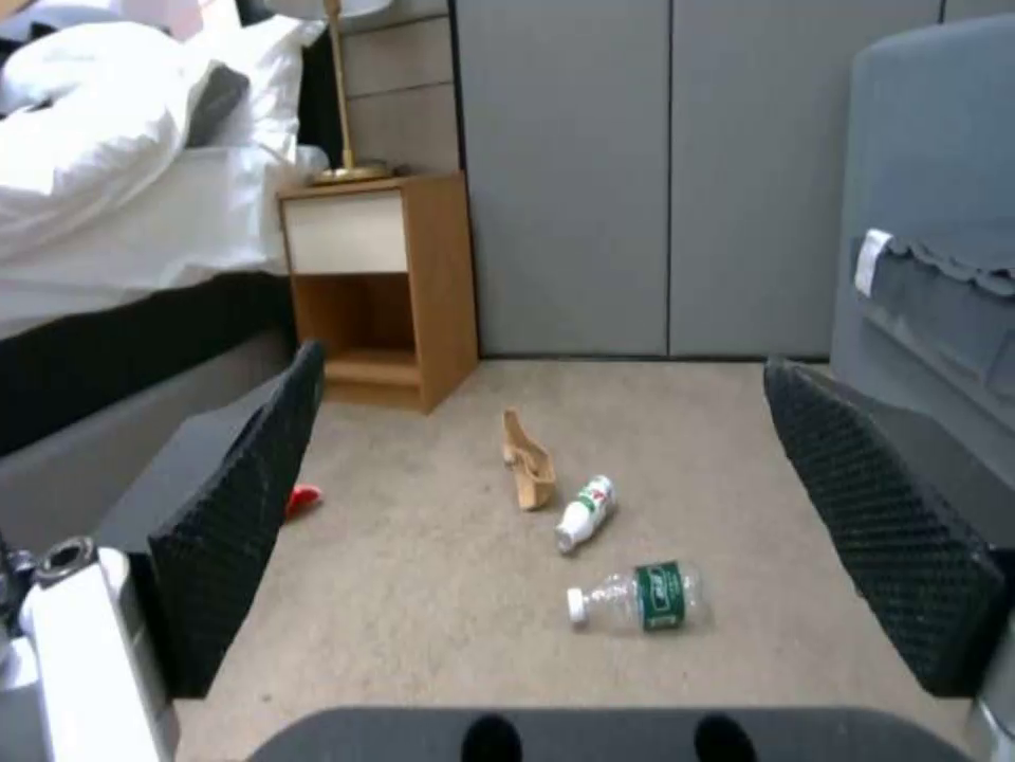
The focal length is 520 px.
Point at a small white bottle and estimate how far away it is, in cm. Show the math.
Location: (586, 512)
Edges: (557, 545), (612, 483)
Span in pixels = √((612 − 557)² + (545 − 483)²) = 83 px
Real span ≈ 13.1 cm
Distance from the camera = focal length × real span ÷ span in pixels = 520 × 13.1 ÷ 83 = 82.1 cm
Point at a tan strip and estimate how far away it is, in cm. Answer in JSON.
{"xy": [530, 476], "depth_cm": 90.0}
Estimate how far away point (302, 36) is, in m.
1.38
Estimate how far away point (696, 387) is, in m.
1.25
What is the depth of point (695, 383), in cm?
127.4
